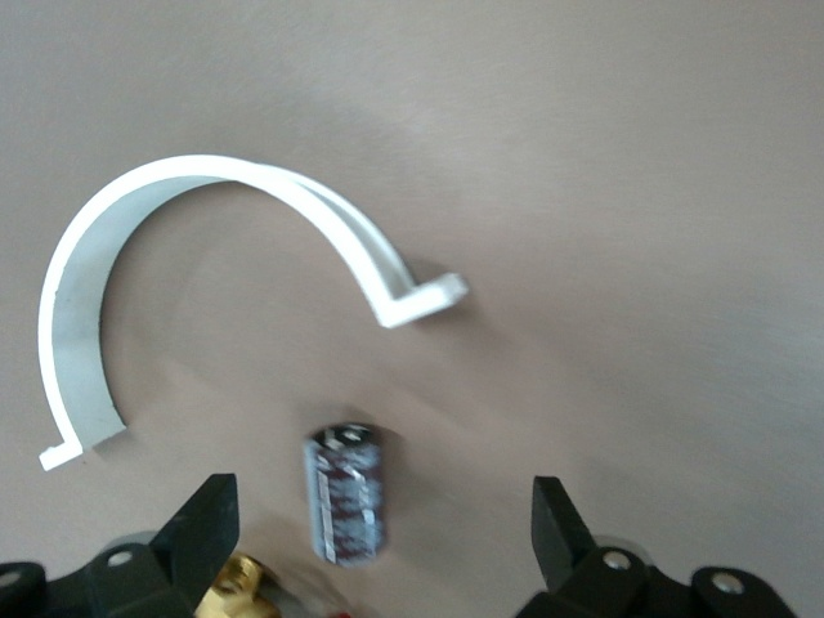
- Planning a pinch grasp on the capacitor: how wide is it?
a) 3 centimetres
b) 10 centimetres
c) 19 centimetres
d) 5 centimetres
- a) 3 centimetres
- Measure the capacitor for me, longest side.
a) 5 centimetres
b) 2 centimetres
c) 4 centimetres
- a) 5 centimetres
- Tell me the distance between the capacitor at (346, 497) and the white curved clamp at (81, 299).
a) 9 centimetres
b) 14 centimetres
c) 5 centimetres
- b) 14 centimetres
